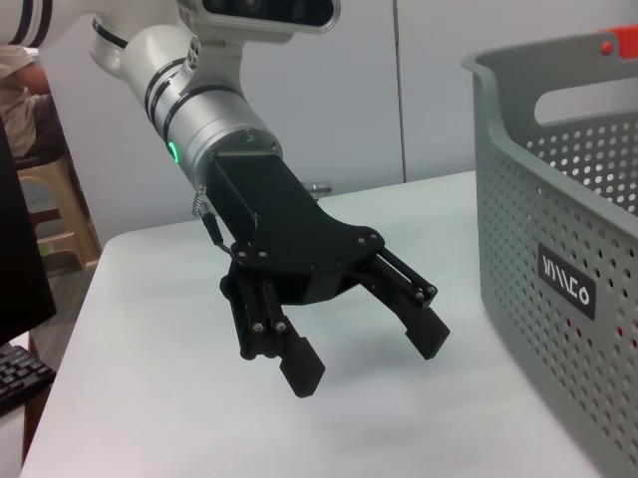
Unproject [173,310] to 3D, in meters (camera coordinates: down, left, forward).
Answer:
(0.060, 0.135, 0.542)

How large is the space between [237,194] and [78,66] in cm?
42.7

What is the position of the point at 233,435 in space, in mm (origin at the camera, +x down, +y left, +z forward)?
(125, 59, 392)

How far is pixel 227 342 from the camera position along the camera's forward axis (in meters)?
0.486

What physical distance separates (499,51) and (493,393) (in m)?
0.236

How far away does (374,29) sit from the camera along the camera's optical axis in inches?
27.05

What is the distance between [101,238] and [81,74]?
0.200 meters

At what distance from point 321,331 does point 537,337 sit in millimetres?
174

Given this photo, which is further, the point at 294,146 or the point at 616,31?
the point at 294,146

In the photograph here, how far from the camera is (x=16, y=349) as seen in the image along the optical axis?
2.785 ft

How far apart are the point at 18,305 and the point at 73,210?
163.2 cm

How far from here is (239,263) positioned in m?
0.305

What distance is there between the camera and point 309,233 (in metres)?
0.331

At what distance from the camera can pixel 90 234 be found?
233.9 centimetres

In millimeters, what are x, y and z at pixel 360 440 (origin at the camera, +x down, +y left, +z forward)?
(122, -22, 373)

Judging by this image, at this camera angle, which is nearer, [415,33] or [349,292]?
[349,292]

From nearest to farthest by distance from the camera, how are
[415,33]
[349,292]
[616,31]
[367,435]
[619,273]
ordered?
1. [619,273]
2. [367,435]
3. [616,31]
4. [349,292]
5. [415,33]

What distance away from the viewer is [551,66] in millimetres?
447

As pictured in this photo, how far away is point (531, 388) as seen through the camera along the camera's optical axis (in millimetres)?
393

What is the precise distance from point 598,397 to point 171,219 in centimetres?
56.6

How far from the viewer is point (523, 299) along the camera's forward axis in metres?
0.378

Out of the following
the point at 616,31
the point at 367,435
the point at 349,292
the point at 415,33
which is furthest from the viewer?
the point at 415,33

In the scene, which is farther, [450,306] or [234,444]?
[450,306]
